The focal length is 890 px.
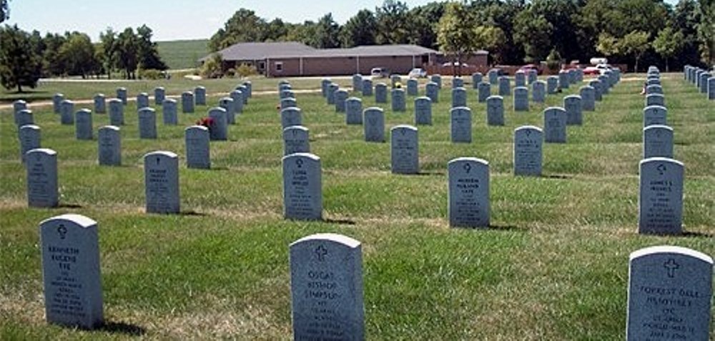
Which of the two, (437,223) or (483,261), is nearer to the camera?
(483,261)

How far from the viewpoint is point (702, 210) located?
1299cm

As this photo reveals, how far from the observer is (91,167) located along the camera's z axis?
1933 centimetres

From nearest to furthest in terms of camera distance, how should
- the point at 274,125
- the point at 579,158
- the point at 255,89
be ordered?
the point at 579,158, the point at 274,125, the point at 255,89

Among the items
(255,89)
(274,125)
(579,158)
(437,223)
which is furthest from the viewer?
(255,89)

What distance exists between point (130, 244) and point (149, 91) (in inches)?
1756

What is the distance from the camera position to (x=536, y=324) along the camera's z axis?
8.14m

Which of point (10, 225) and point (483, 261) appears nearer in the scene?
point (483, 261)

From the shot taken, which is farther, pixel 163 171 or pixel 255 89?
pixel 255 89

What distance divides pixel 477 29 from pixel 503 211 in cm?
6459

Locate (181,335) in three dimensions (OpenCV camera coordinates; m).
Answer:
(-1.63, 1.52, 8.16)

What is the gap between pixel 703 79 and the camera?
3900 centimetres

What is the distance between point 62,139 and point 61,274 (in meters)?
19.0

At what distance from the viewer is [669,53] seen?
260 feet

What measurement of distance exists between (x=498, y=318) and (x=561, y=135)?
13807 mm

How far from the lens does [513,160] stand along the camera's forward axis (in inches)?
696

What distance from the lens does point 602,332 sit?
7.83m

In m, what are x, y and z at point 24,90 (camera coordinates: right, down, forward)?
(-20.79, -4.98, 55.31)

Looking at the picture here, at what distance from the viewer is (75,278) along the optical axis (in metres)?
8.42

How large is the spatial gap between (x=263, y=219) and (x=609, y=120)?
666 inches

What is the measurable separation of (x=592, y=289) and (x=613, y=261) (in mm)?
1255

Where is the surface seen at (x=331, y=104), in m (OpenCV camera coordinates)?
(-1.14, -2.88, 38.59)

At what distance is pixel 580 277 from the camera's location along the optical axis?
9586 mm
